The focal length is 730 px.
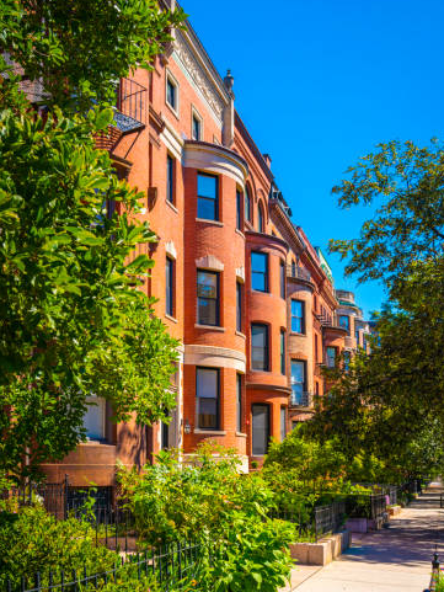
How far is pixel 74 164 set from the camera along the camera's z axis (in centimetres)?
462

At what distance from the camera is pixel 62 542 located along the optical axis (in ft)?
22.1

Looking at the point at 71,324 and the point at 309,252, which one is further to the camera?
the point at 309,252

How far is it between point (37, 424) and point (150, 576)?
86.3 inches

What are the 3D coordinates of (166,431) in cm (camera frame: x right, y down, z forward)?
(-173, 424, 2282)

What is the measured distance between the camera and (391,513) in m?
30.1

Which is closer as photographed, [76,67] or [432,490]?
[76,67]

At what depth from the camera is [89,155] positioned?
4875mm

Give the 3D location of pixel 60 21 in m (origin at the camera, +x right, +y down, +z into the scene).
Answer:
(-1.59, -2.71, 7.29)

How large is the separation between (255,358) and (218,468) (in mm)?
22054

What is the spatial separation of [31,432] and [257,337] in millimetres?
23613

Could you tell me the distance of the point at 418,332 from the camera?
19.3 metres

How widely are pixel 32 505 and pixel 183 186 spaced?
1644cm

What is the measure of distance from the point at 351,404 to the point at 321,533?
5795 millimetres

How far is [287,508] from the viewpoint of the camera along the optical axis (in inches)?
599

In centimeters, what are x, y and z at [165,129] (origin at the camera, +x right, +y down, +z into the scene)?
(-176, -515, 2288)

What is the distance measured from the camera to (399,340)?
20040mm

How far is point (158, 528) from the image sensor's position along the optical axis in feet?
26.8

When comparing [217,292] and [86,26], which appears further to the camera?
[217,292]

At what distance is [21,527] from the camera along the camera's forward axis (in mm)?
7163

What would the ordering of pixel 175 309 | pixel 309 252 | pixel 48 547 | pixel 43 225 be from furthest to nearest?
pixel 309 252
pixel 175 309
pixel 48 547
pixel 43 225

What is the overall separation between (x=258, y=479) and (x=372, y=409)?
13988mm

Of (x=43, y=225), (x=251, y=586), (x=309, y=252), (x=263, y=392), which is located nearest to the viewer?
(x=43, y=225)
